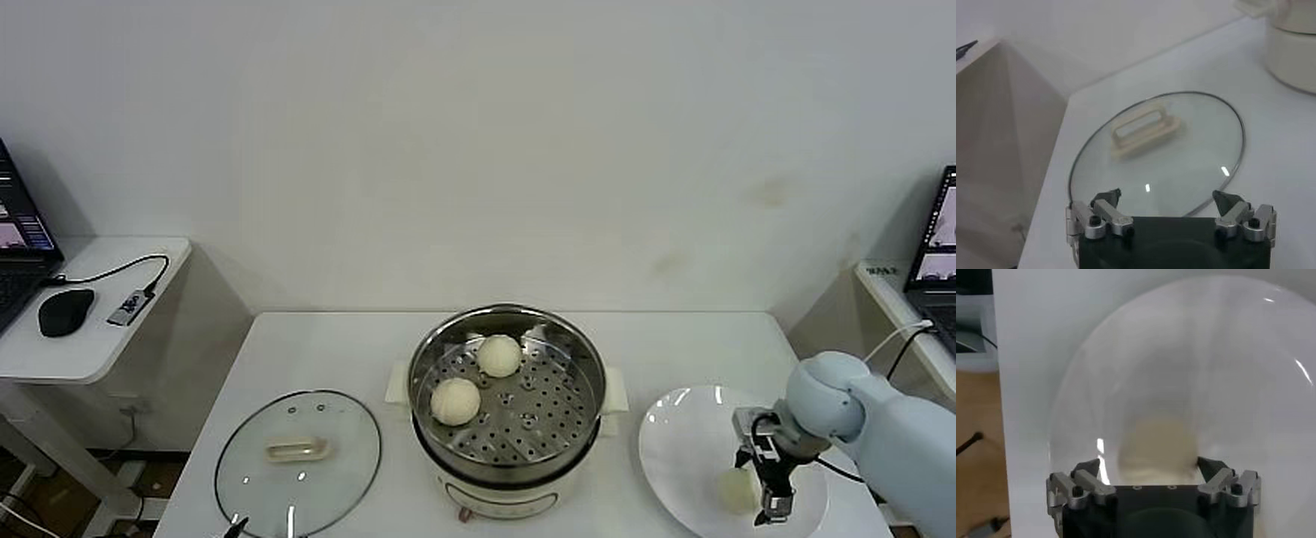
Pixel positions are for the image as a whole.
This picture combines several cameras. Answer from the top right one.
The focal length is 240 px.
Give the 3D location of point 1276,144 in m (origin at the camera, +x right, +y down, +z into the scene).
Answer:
(0.175, 0.012, 0.285)

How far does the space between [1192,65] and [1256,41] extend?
14.2 cm

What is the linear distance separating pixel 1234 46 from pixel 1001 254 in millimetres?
1284

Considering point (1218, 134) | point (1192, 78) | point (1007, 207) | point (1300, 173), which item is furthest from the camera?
point (1007, 207)

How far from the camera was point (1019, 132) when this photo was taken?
77.2cm

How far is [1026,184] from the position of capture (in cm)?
90.4

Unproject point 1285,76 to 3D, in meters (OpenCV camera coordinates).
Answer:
(0.220, -0.086, 0.334)

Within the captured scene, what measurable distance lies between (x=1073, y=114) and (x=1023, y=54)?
8.37 inches

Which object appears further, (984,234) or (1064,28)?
(984,234)

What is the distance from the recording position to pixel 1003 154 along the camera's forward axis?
816mm

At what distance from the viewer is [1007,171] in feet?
2.816

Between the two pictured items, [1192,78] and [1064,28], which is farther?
[1064,28]

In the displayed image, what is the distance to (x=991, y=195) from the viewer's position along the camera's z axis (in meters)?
0.917

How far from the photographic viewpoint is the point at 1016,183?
0.895 metres

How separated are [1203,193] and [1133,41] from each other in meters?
0.480

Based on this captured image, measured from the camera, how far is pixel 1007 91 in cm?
69.3

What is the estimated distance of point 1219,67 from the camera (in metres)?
0.471
